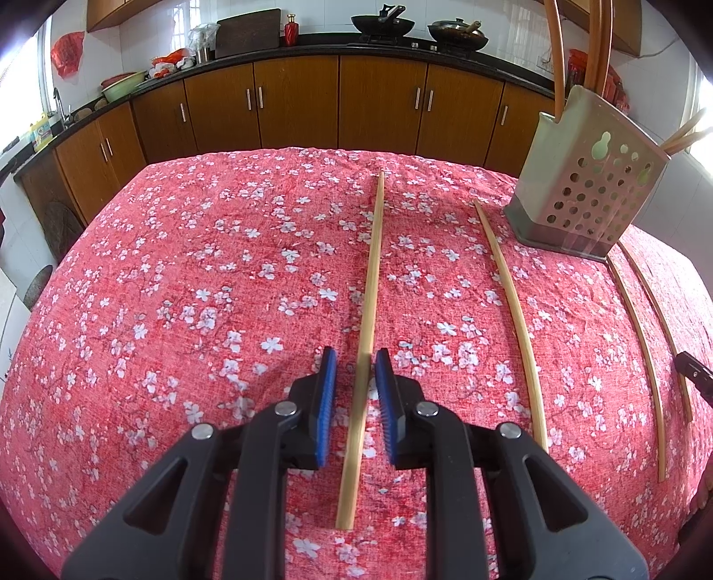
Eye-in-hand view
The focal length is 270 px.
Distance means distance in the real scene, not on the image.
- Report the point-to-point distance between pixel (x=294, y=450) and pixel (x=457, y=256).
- Looks like 0.165 m.
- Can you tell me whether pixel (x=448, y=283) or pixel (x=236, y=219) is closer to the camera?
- Pixel (x=448, y=283) is closest.
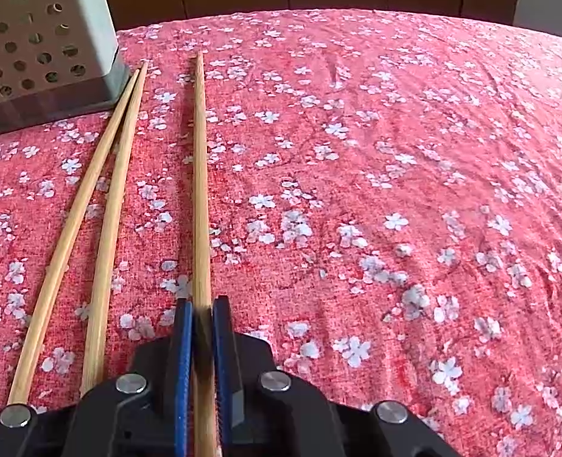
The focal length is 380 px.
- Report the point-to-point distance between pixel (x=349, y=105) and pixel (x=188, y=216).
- Looks like 0.119 m.
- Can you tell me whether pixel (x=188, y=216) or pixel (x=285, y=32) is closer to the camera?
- Pixel (x=188, y=216) is closest.
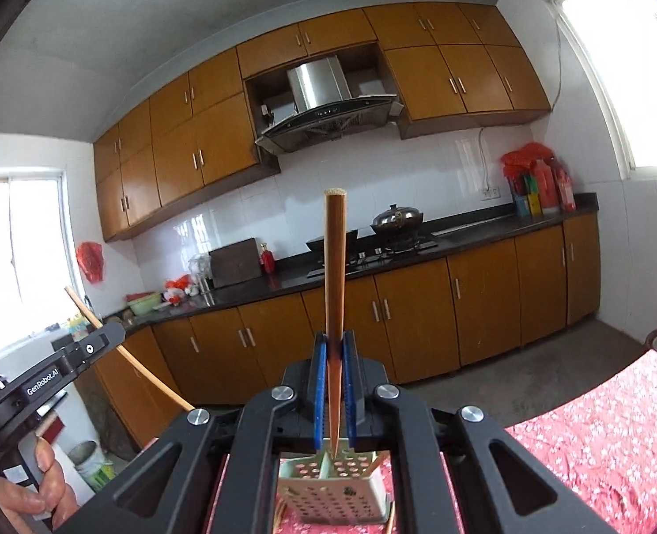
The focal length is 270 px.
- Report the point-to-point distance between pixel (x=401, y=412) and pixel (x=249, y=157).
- Looks like 1.683 m.
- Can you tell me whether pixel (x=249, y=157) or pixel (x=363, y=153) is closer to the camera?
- Pixel (x=249, y=157) is closest.
